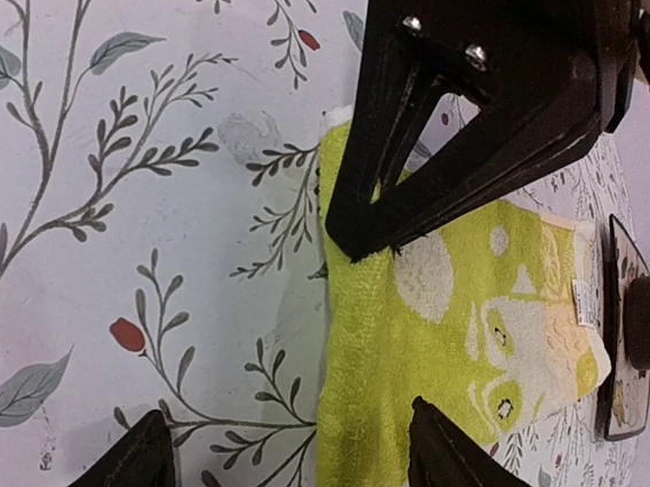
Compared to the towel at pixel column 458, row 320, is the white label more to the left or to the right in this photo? right
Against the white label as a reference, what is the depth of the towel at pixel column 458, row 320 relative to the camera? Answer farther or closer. closer
